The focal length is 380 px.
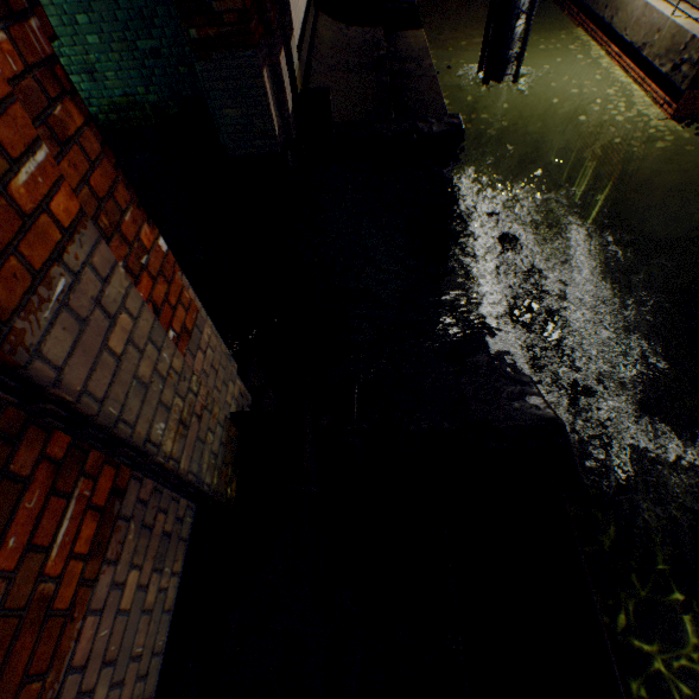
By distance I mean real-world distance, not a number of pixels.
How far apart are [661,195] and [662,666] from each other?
9399 mm

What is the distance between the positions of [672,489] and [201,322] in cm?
955

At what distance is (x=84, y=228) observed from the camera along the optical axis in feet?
3.49

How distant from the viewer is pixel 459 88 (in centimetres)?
1583

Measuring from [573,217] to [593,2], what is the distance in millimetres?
5196

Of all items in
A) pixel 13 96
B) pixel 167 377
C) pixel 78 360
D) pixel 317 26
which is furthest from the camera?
pixel 317 26

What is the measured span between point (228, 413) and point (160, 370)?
3.15 feet

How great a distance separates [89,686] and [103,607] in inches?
9.2

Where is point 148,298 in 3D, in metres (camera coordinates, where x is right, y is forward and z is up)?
(-0.83, 1.55, 0.21)

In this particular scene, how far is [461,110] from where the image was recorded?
15736 millimetres

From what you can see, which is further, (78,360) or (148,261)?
(148,261)

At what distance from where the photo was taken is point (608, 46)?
369 inches

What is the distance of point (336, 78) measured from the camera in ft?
20.6

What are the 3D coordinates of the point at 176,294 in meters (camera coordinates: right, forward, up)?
(-0.82, 1.77, 0.25)

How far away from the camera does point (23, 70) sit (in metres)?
0.98

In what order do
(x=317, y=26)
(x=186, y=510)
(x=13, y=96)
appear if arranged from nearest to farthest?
1. (x=13, y=96)
2. (x=186, y=510)
3. (x=317, y=26)

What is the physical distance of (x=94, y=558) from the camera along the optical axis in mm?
1330

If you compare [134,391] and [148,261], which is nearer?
[134,391]

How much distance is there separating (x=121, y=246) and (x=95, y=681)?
1.55 m

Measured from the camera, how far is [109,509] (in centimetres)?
142

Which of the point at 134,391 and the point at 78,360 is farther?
the point at 134,391

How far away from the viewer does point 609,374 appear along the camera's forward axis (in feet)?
29.8

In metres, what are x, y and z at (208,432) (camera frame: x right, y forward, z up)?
(-0.70, 1.86, -0.41)
